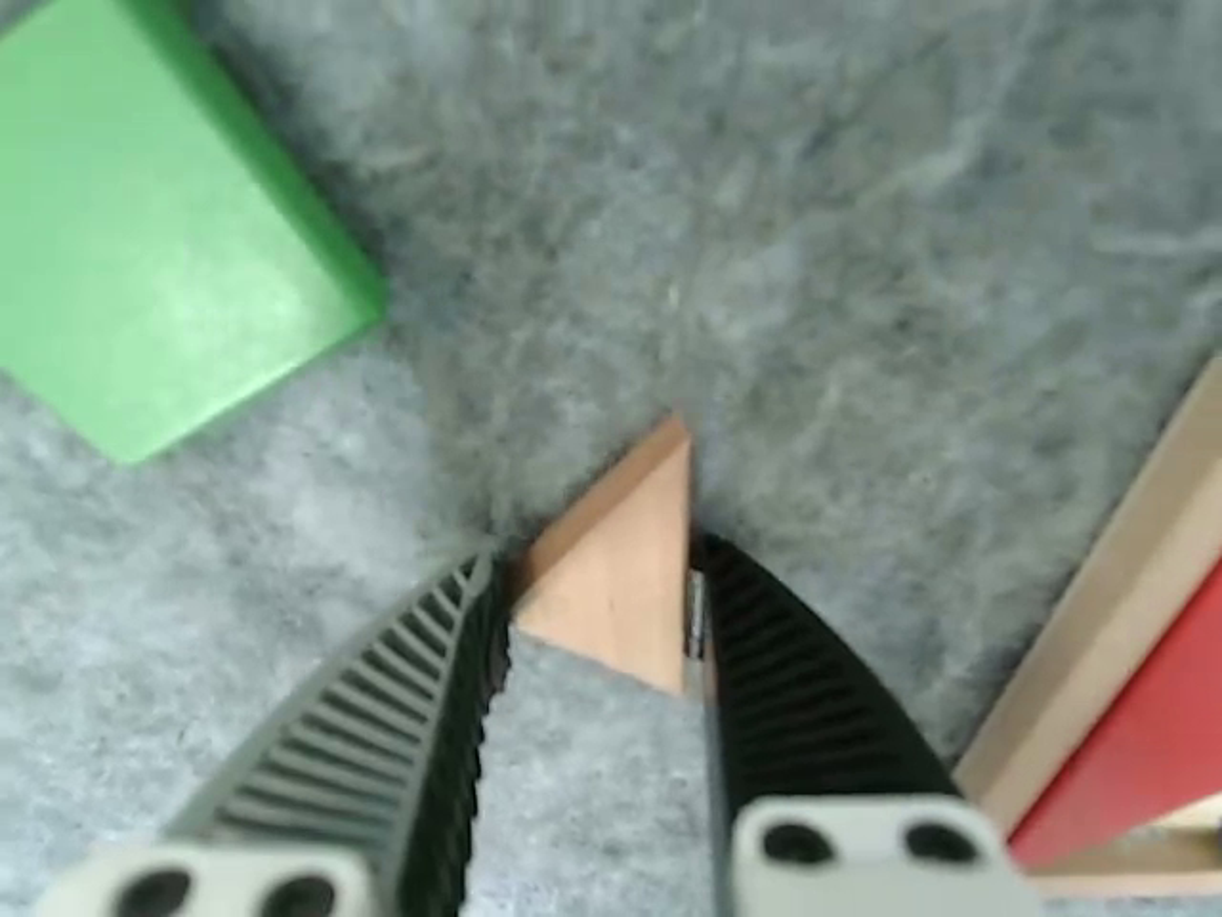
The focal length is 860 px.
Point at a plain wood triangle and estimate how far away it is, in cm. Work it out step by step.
Pixel: (604, 574)
Endpoints: (532, 549), (686, 555)
Apparent span = √((686 - 532)² + (555 - 549)²) = 154 px
True span ≈ 2.1 cm
Distance = focal length × true span / apparent span = 860 × 2.1 / 154 = 11.7 cm
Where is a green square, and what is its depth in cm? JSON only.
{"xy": [180, 268], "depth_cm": 8.0}
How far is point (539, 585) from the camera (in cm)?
11.3
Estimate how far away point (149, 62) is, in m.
0.070
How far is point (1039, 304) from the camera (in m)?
0.098
